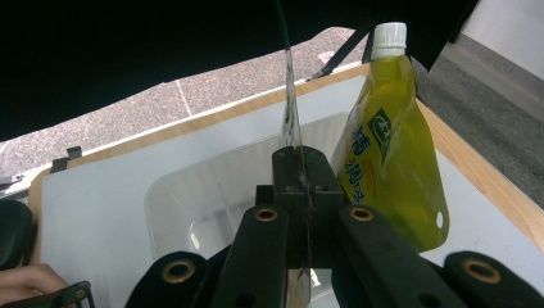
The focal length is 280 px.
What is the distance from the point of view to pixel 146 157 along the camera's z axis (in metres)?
0.39

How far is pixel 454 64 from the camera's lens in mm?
1457

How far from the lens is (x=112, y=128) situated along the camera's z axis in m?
1.29

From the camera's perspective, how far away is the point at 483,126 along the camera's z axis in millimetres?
1217

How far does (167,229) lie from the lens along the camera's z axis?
26.7cm

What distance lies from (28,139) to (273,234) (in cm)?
163.3

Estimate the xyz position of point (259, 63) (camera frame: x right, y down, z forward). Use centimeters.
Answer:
(-6.4, -49.2, 152.4)

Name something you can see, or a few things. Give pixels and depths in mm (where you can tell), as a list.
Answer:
- white cap (390,40): 176 mm
- thin sheet (291,121)

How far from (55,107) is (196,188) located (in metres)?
1.12

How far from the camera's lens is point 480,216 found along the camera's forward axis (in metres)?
0.32

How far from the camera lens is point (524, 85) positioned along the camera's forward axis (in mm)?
1320

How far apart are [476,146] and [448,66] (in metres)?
0.53

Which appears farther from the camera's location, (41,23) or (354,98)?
(41,23)

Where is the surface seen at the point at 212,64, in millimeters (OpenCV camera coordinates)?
(-270, -406, 1274)

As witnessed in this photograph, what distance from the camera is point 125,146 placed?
41.1 centimetres

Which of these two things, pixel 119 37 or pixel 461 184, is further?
pixel 119 37

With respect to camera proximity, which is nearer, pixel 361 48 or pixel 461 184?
pixel 461 184

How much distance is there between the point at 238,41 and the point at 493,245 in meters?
1.18
